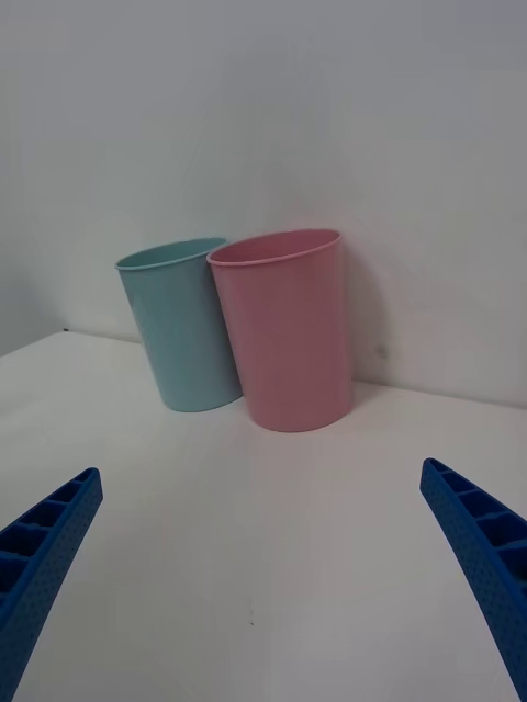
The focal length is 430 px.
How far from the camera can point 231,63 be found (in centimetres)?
53.1

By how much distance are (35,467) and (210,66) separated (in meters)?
0.57

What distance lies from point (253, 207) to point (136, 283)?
0.20 meters

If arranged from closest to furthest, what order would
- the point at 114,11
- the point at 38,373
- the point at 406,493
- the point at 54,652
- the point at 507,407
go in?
the point at 54,652, the point at 406,493, the point at 507,407, the point at 114,11, the point at 38,373

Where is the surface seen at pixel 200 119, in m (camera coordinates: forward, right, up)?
(0.595, -0.081, 0.327)

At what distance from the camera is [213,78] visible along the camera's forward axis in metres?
0.56

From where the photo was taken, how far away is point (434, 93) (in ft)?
1.38

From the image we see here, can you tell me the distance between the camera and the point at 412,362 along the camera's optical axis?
565 millimetres

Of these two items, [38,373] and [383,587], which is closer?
[383,587]

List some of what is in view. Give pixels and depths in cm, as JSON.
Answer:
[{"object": "pink bin", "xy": [288, 329], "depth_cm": 48.0}]

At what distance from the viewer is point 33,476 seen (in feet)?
1.81

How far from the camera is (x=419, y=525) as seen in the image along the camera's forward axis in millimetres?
376

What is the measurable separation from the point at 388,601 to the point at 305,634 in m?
0.07

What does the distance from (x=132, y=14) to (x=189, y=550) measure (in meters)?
0.69

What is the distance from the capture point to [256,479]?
18.55 inches

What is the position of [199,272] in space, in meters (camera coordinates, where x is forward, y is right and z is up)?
(0.549, -0.076, 0.104)

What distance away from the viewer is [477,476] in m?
0.42

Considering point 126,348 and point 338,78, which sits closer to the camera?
point 338,78
